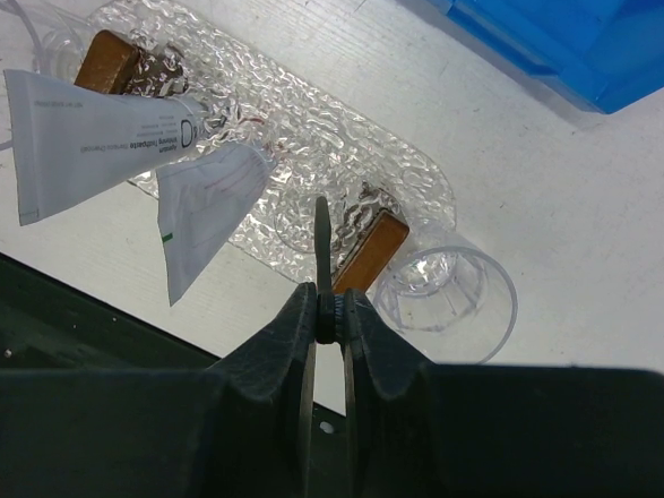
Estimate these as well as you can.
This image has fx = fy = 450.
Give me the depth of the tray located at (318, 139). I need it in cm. 30.9
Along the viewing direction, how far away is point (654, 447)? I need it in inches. 1.2
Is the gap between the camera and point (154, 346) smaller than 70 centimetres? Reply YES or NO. YES.
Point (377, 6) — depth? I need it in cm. 28.1
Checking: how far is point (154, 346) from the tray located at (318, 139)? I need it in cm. 21.8
